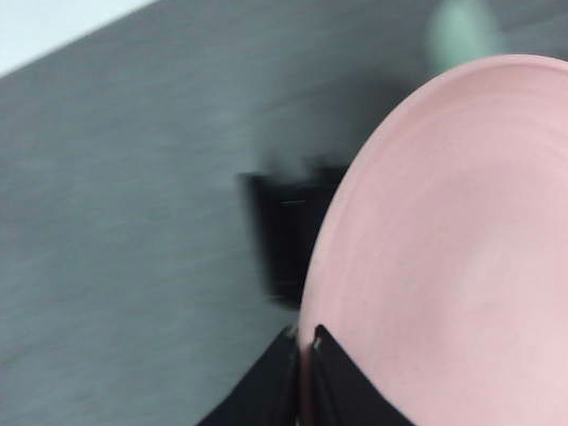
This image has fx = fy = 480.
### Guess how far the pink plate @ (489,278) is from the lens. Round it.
6 in

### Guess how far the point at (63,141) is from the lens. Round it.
24 in

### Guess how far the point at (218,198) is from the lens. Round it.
21 in

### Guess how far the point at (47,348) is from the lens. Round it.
21 in

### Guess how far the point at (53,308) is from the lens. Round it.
22 in

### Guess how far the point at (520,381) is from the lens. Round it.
6 in

